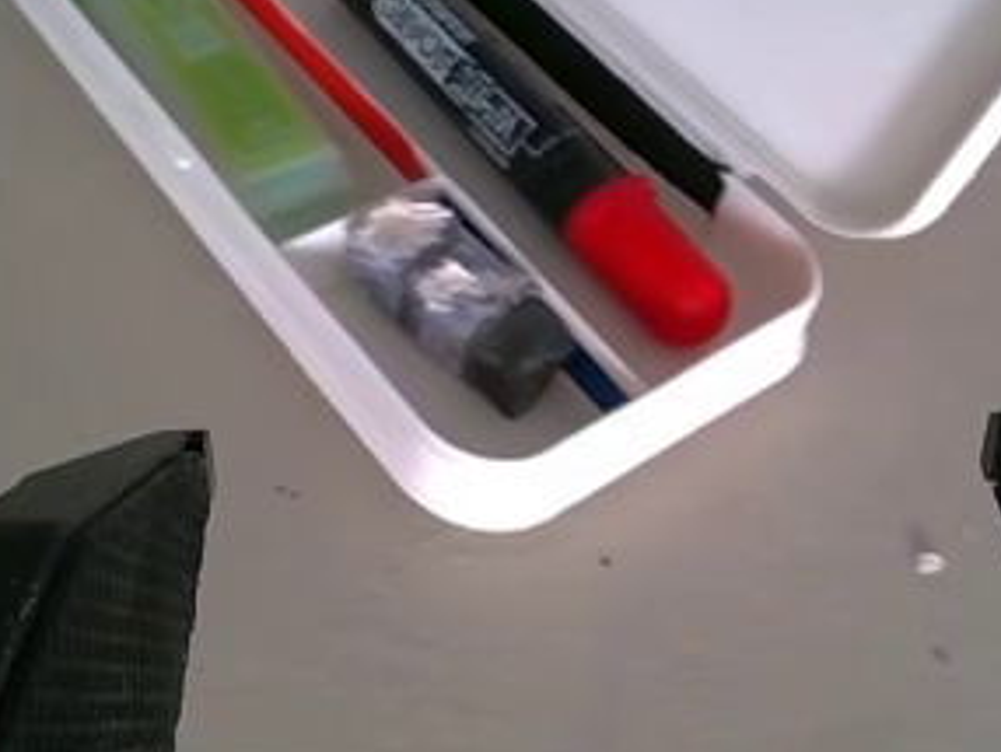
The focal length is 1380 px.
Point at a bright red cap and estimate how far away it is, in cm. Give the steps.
Location: (621, 225)
Opposite edges: (617, 294), (686, 235)
Size in pixels = sqrt((686 - 617)^2 + (294 - 235)^2) = 91 px
Actual size ≈ 1.7 cm
Distance = focal length * actual size / size in pixels = 1380 * 1.7 / 91 = 25.8 cm
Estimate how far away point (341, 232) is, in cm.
25.1
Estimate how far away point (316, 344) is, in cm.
23.8
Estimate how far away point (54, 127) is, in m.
0.284
